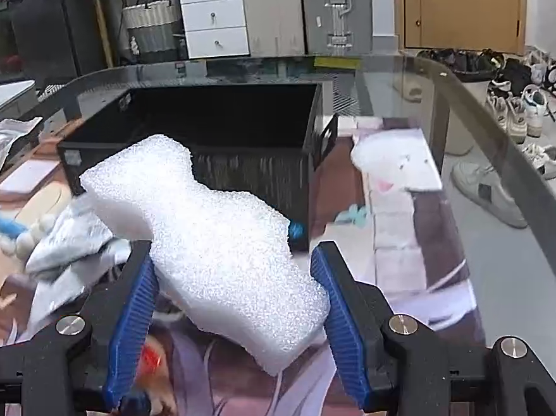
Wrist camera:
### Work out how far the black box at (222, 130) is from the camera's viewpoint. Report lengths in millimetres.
352

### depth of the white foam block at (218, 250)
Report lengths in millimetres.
111

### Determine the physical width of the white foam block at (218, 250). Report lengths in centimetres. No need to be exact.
4

